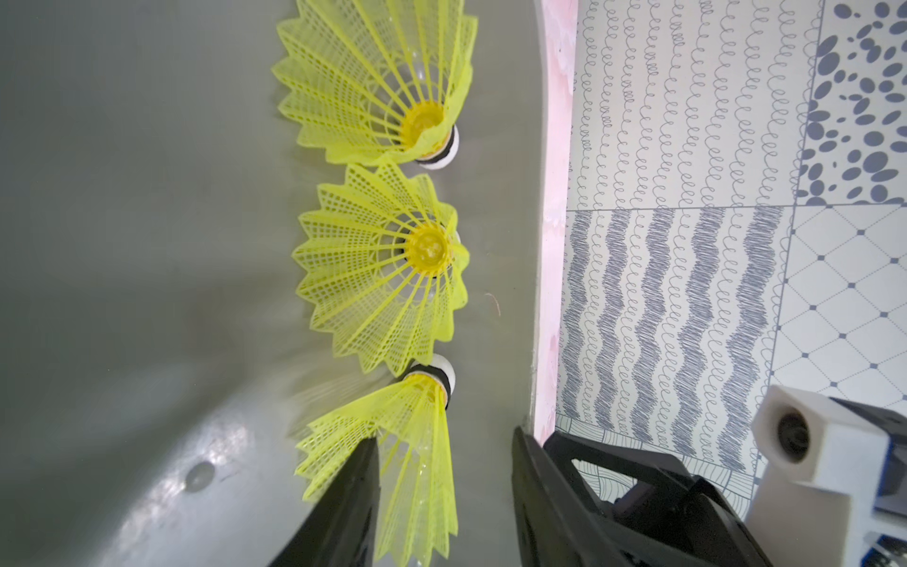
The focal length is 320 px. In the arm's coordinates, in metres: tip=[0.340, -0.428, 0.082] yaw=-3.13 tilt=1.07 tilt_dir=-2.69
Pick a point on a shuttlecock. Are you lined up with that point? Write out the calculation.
Shuttlecock: at (382, 256)
Where the gripper would land if lowered straight down: (320, 406)
Gap right in the image ≈ 0.022 m
Gap up in the image ≈ 0.055 m
Image right, in the arm's axes = (cos(yaw), sin(yaw)) = (cos(-3.13), sin(-3.13)) = (-1.000, -0.012)
Image up, in the arm's axes = (-sin(yaw), cos(yaw)) = (0.012, -1.000)
Move = gap right × image right + gap up × image up = 0.022 × (-1.000, -0.012) + 0.055 × (0.012, -1.000) = (-0.021, -0.055) m
Goal = tip + move = (0.340, -0.428) + (-0.021, -0.055) = (0.319, -0.483) m
Length of the move = √((-0.021)² + (-0.055)²) = 0.059 m
Lined up (within 0.02 m)? 0.059 ≥ 0.02, so no
